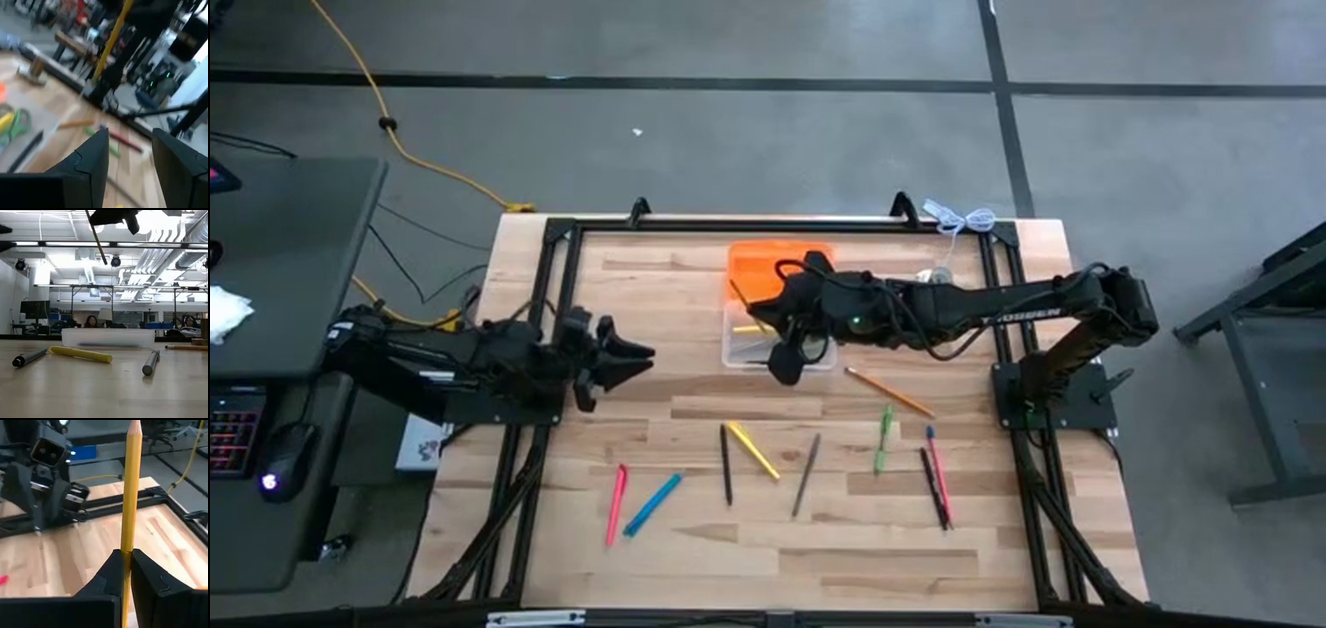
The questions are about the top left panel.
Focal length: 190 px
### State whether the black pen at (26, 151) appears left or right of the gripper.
left

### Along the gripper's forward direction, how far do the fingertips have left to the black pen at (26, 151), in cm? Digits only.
19.3

